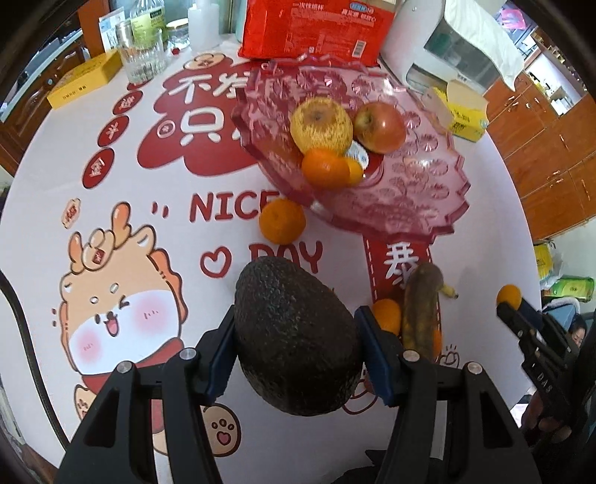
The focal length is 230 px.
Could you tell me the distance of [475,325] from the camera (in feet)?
0.790

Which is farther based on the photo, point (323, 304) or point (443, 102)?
point (443, 102)

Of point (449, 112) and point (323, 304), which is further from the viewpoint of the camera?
point (449, 112)

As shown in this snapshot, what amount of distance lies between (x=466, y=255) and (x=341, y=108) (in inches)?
10.32

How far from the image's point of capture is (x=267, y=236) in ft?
0.652

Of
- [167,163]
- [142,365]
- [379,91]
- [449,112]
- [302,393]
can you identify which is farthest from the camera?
[449,112]

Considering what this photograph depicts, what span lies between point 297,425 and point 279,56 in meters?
0.525

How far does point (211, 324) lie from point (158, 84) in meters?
0.381

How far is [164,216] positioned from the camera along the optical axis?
202mm

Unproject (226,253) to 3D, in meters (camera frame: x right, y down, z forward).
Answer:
(-0.065, 0.001, 0.206)

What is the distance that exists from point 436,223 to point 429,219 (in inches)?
0.54

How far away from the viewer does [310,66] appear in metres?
0.227

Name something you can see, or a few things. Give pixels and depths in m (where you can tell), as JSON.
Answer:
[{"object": "red package", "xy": [317, 26]}, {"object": "red apple", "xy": [379, 126], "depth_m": 0.225}, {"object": "white appliance", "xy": [447, 44]}, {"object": "drinking glass", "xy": [143, 56]}, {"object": "yellow fruit", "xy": [321, 124], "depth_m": 0.197}, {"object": "pink glass fruit dish", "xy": [409, 194]}]

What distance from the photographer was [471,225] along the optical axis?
285 mm

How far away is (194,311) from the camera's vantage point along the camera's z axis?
186 mm

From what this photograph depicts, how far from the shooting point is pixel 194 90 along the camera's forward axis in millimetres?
255

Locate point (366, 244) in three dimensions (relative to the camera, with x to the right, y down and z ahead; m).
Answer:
(0.074, -0.008, 0.236)

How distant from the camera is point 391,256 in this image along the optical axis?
9.39 inches
